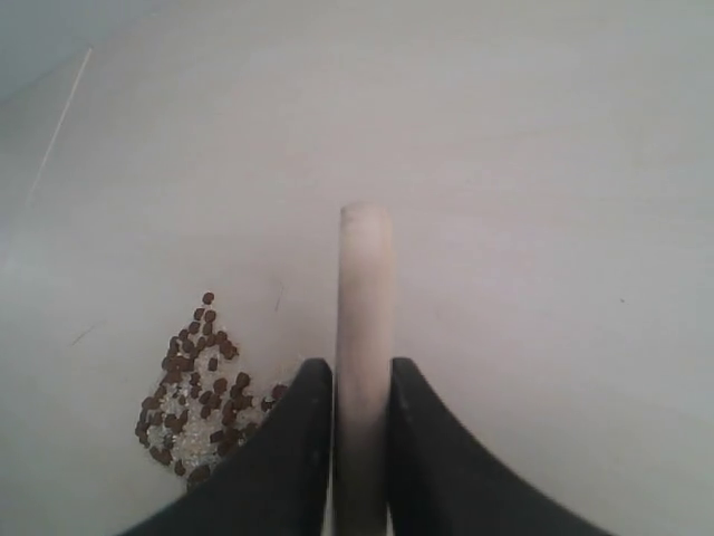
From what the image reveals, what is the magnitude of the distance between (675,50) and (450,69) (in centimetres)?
10.0

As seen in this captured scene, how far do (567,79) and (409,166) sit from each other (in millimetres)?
78

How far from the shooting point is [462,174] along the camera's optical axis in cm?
23.8

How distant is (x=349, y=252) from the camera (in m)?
0.10

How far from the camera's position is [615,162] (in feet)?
0.63

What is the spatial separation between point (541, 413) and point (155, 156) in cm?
41.2

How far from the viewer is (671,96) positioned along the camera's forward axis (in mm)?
186

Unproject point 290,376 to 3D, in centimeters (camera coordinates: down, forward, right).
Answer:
(6.3, 26.8, -3.1)

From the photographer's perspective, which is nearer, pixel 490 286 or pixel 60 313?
pixel 490 286

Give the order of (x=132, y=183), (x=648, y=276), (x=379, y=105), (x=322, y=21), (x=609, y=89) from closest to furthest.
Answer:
(x=648, y=276)
(x=609, y=89)
(x=379, y=105)
(x=322, y=21)
(x=132, y=183)

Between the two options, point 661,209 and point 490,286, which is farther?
point 490,286

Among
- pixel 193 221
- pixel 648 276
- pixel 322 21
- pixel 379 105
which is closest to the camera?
pixel 648 276

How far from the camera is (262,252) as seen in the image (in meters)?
0.32

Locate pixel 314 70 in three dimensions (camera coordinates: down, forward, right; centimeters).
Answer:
(-11.3, 35.3, -2.6)

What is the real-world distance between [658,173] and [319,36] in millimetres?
247

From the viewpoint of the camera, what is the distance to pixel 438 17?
11.19 inches

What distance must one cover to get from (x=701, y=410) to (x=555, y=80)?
0.13 meters

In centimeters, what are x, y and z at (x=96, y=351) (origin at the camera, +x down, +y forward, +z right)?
(8.2, 43.8, -20.4)

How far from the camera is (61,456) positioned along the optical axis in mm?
417

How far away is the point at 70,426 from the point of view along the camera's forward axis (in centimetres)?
42.4

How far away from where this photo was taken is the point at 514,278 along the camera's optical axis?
0.667ft

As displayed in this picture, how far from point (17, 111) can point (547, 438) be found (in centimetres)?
118.0

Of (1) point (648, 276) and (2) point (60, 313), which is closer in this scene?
(1) point (648, 276)
